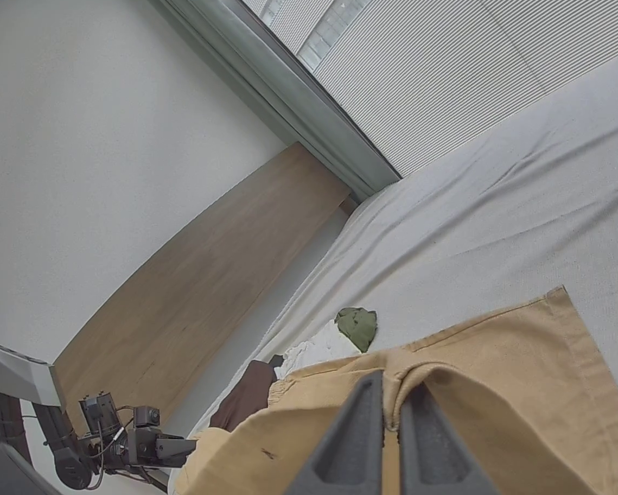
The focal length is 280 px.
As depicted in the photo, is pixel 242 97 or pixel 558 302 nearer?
pixel 558 302

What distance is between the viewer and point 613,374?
127 mm

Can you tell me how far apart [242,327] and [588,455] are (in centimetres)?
105.1

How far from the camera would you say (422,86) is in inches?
37.62

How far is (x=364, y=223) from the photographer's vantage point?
1101 mm

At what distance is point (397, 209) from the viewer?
894 millimetres

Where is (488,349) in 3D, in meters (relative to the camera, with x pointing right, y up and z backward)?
(0.193, -0.119, -0.263)

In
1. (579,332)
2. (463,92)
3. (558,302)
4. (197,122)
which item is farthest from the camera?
(197,122)

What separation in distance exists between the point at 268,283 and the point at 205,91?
3.331ft

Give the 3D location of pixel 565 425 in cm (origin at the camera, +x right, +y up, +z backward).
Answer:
(18.5, -14.7, -13.8)

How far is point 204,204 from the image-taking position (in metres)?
1.191

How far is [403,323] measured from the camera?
436 millimetres

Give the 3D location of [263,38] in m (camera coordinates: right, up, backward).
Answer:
(-0.272, 0.988, -1.188)

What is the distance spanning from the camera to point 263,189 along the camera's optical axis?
1.257m

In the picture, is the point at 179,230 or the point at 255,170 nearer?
the point at 179,230

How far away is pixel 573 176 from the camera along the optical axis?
0.985 feet

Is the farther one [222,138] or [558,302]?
[222,138]

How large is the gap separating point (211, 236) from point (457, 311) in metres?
0.959

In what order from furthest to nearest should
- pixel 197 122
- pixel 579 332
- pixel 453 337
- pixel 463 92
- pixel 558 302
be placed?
pixel 197 122, pixel 463 92, pixel 453 337, pixel 558 302, pixel 579 332

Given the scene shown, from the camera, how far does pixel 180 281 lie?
39.73 inches

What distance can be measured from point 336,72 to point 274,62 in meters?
0.288

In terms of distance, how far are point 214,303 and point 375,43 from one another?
1177 millimetres

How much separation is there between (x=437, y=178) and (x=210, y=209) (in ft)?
2.839
